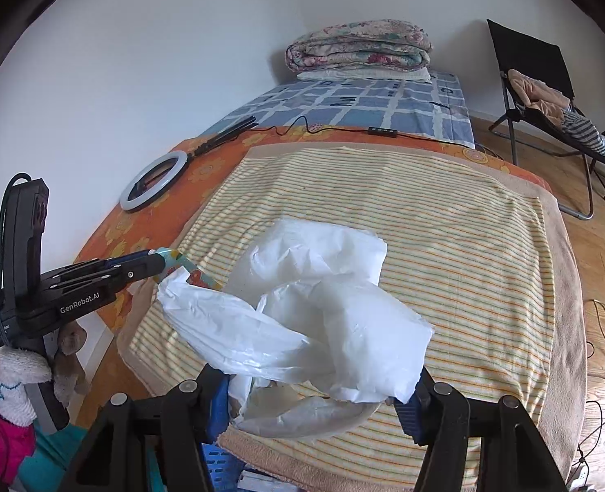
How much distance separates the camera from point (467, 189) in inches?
13.32

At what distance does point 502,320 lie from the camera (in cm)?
21.0

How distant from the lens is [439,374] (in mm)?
193

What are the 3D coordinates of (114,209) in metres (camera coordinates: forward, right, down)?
(0.664, -0.627, -0.139)

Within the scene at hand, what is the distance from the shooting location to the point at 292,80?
1.312 m

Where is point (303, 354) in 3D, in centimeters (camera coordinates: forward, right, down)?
(8.0, 0.0, 3.7)

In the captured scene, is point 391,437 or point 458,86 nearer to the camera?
point 391,437

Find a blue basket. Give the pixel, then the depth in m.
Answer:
(229, 478), 0.273 m

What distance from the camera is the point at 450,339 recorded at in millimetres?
213

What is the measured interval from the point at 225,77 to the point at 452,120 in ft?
3.174

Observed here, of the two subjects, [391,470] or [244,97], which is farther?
[244,97]

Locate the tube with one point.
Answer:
(179, 263)

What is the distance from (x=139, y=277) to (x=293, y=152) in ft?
1.304

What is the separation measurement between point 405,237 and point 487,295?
0.130 metres

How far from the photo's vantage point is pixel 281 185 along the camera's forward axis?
0.422 m

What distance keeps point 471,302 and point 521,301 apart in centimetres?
7.5

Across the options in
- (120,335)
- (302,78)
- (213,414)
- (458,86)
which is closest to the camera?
(213,414)

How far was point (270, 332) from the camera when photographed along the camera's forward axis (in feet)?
0.264

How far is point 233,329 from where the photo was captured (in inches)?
3.13

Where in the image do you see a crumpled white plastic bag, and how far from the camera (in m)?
(311, 311), 0.087 m
